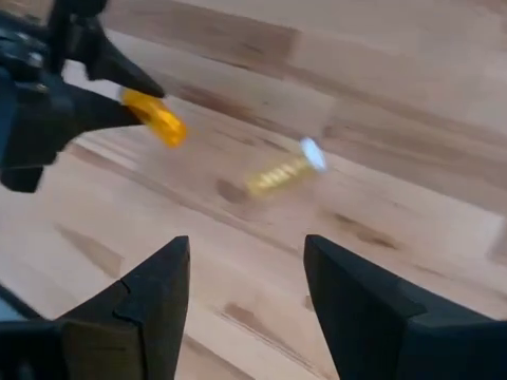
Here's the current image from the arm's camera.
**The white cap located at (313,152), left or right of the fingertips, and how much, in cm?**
right: 6.5

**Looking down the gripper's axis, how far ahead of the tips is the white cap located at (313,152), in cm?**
17.9

